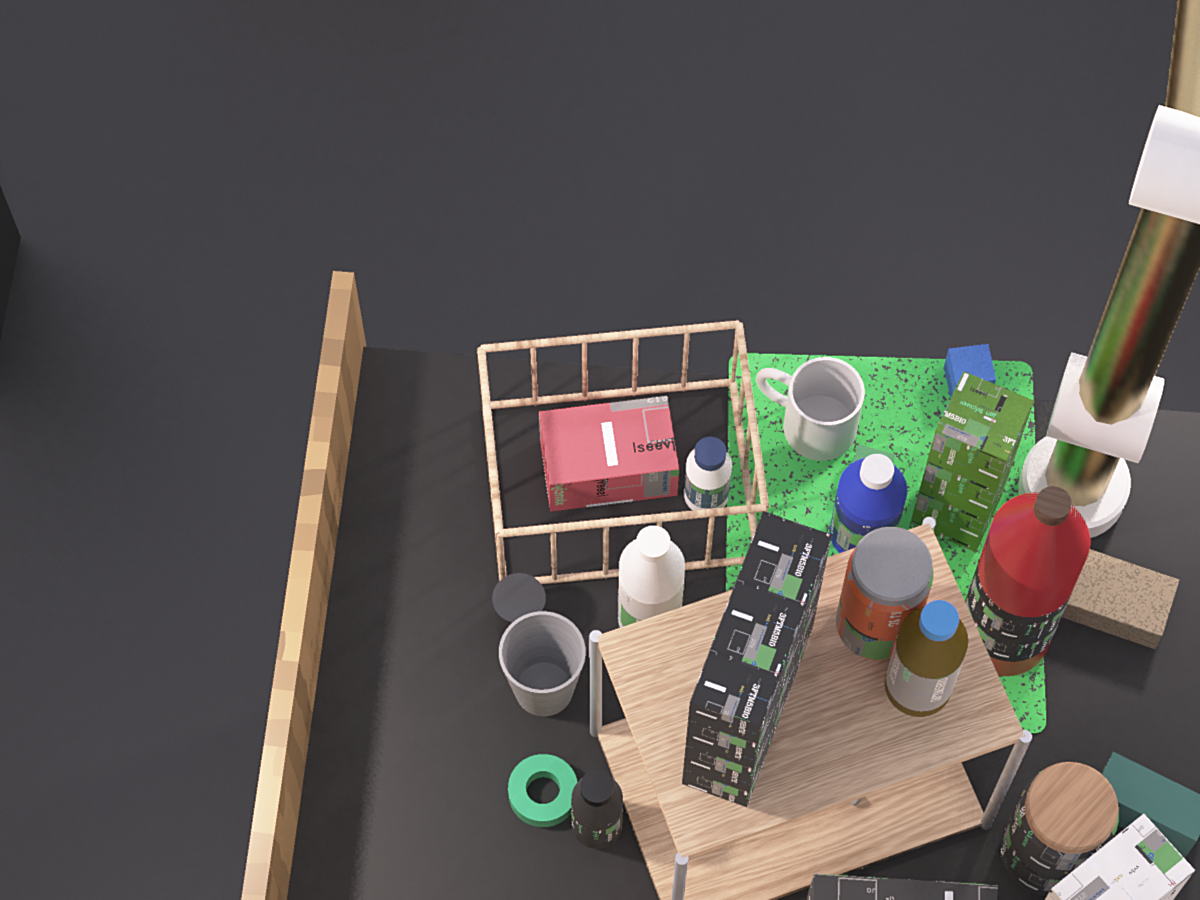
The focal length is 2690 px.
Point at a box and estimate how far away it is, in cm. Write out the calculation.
Location: (971, 459)
Edges: (931, 445), (1007, 477)
Span in the image = sqrt((1007 - 931)**2 + (477 - 445)**2) = 82 px
Real span ~ 7.5 cm
Distance from the camera = focal length * real span / span in the image = 2690 * 7.5 / 82 = 246.0 cm
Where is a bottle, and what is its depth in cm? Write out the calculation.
Location: (867, 500)
Edges: (835, 498), (902, 512)
Span in the image = sqrt((902 - 835)**2 + (512 - 498)**2) = 68 px
Real span ~ 6.3 cm
Distance from the camera = focal length * real span / span in the image = 2690 * 6.3 / 68 = 249.2 cm
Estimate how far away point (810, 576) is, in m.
2.086
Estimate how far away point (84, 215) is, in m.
3.815
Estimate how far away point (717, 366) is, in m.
3.717
